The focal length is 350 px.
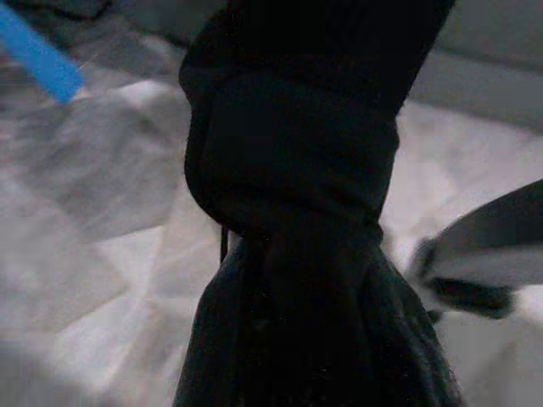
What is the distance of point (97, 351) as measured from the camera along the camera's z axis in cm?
68.8

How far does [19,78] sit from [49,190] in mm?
411

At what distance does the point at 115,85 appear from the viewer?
3.208ft

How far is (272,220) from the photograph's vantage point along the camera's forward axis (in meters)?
0.07

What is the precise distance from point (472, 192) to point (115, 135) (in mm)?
913

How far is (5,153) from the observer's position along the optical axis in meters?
0.90

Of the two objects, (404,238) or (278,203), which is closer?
(278,203)

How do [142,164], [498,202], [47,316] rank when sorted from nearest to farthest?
[498,202] < [47,316] < [142,164]

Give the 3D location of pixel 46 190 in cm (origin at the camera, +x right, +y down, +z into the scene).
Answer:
(-56.8, -3.2, 85.2)

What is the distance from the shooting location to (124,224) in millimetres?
810

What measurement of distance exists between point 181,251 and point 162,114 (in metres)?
0.39

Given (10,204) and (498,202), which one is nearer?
(498,202)

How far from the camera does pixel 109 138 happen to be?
2.959 feet

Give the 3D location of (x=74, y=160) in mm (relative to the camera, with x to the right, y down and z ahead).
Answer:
(-514, -110, 879)

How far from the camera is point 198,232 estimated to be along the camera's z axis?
2.607ft

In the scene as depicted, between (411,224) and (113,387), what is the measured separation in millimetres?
712

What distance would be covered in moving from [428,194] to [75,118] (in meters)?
0.95

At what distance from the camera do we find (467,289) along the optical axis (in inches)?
15.13

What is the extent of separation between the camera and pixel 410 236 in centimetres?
78.5

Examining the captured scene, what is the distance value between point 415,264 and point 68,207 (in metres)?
0.79

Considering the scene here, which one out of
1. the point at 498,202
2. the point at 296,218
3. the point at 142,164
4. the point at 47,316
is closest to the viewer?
the point at 296,218

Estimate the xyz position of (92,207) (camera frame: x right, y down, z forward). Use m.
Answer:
(-0.441, 0.010, 0.830)

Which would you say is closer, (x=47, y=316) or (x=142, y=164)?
(x=47, y=316)
